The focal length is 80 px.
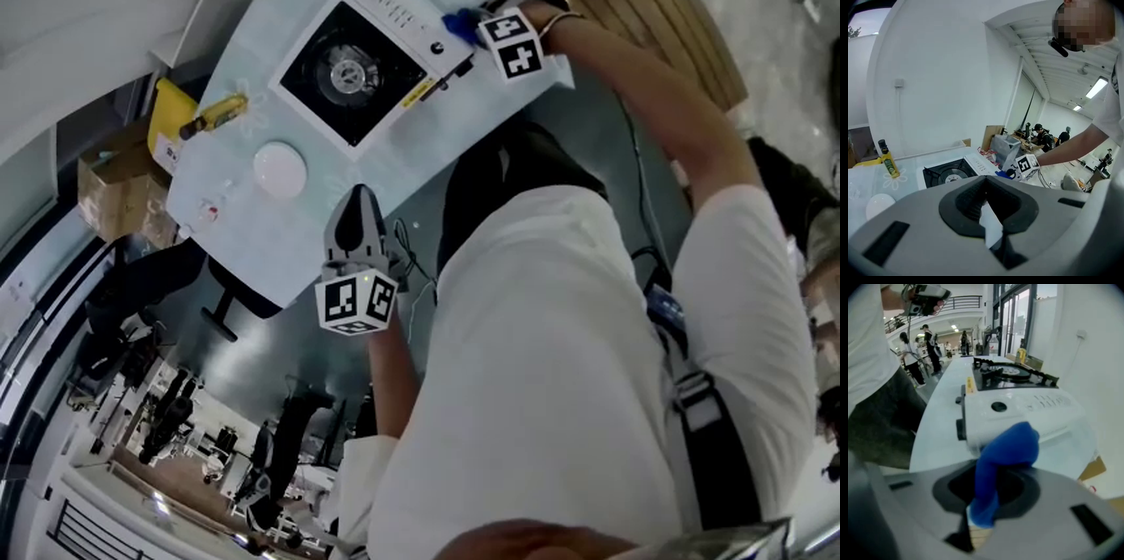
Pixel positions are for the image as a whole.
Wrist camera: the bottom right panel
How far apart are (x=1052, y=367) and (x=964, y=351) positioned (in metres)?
4.76

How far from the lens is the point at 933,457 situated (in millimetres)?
141

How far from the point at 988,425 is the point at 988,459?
36 millimetres

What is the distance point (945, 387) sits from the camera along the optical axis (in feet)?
1.01

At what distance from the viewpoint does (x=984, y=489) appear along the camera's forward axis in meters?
0.09

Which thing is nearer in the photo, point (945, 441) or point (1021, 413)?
point (1021, 413)

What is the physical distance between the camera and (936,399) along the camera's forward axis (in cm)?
25.6

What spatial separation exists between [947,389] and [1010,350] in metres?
2.75

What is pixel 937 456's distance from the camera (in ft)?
0.47

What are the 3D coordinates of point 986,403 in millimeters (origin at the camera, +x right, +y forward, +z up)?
(0, 111, 26)

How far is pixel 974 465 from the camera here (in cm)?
8.8

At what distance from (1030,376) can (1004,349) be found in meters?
3.08

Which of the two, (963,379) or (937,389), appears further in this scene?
(963,379)

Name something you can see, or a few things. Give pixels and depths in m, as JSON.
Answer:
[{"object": "blue cloth", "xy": [1006, 446], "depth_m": 0.080}, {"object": "black knob", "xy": [998, 406], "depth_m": 0.109}]

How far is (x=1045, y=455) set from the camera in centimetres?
14.4

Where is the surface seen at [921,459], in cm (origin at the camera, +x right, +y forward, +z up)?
(-13.3, 13.5, -7.8)

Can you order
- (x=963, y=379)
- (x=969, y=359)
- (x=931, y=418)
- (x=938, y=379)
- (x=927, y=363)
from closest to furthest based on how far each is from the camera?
(x=931, y=418) < (x=963, y=379) < (x=969, y=359) < (x=938, y=379) < (x=927, y=363)

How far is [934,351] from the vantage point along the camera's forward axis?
203.1cm
